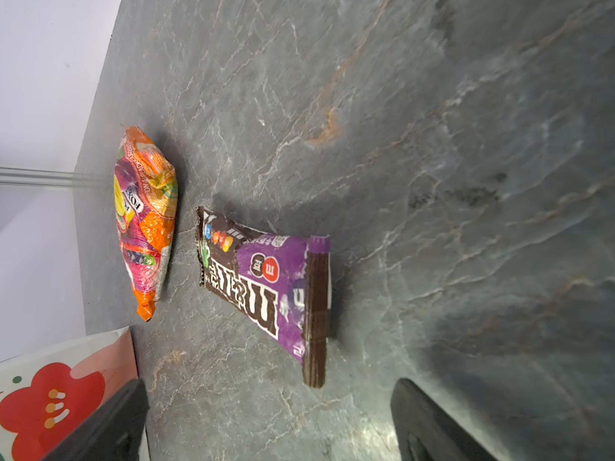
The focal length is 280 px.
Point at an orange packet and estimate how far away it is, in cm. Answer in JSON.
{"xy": [148, 219], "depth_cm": 23.3}
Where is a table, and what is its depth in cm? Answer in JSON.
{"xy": [469, 167], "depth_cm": 9.1}
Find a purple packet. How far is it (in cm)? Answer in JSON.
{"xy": [266, 283], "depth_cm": 13.4}
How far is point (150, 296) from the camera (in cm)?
26.5
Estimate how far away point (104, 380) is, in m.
0.323
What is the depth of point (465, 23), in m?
0.090
